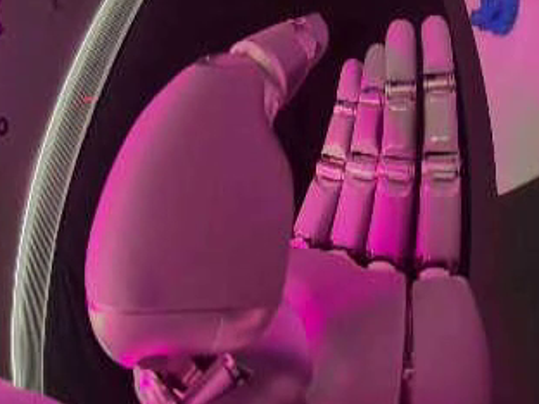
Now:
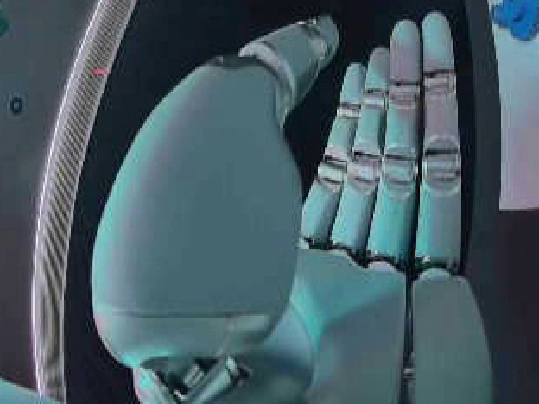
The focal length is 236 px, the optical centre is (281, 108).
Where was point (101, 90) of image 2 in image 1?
[87, 119]
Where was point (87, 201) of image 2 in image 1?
[70, 229]
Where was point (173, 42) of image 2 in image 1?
[162, 73]
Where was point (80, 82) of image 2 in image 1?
[66, 108]
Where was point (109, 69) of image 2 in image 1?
[97, 98]
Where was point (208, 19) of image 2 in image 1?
[197, 51]
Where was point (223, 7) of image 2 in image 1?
[213, 39]
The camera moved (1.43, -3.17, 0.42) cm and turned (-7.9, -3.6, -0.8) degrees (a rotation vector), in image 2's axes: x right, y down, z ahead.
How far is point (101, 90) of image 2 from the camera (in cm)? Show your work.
Match in image 1: (87, 119)
Lens distortion: too large to triangulate
Estimated depth ~ 111.5 cm
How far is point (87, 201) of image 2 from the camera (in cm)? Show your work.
Match in image 1: (70, 229)
Lens distortion: too large to triangulate
Estimated depth ~ 92.9 cm
